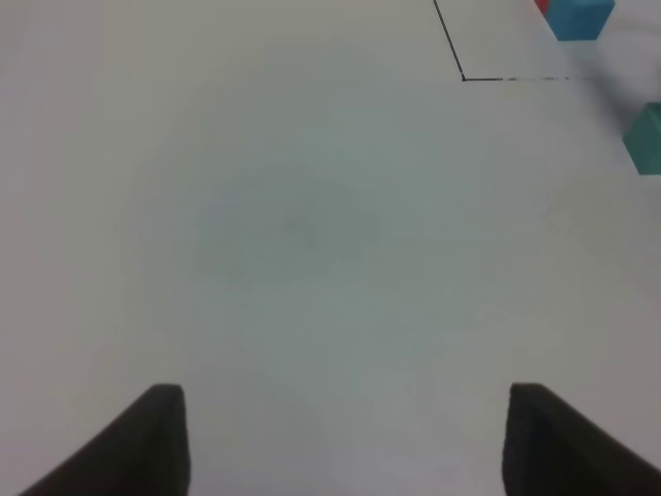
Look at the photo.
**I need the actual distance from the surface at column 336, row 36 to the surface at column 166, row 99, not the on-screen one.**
164mm

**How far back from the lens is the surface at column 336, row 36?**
558mm

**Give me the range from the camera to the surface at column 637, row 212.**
473mm

